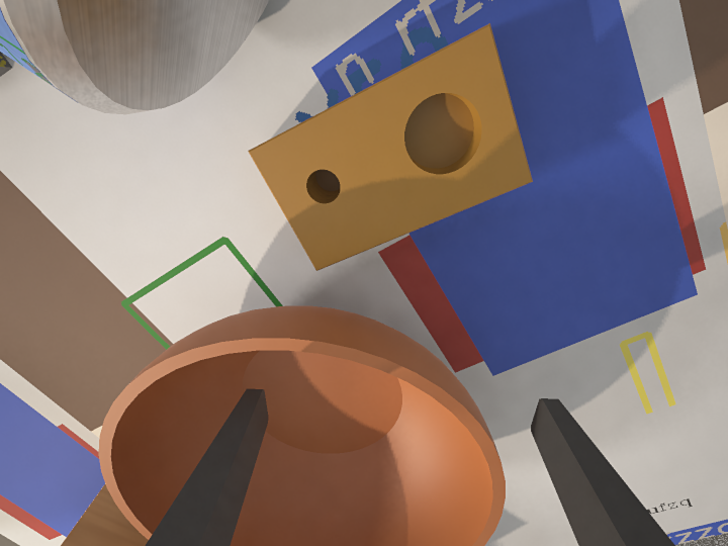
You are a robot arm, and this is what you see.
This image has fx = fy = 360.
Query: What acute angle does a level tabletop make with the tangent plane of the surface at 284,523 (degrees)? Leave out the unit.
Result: 64
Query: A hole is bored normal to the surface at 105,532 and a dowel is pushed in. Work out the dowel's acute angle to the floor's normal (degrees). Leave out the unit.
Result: 90
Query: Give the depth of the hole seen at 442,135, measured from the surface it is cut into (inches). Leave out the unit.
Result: 0.4
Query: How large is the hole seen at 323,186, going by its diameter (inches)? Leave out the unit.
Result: 0.4
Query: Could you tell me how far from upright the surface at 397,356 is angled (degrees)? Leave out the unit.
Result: 1
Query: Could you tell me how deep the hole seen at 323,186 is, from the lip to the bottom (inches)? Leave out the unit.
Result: 0.7
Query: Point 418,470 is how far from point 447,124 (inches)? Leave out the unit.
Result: 6.0
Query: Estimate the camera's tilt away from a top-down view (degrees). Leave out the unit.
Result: 26
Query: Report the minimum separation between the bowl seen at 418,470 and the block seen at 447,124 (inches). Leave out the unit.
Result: 0.5
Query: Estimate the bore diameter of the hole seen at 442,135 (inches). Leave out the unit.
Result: 0.9
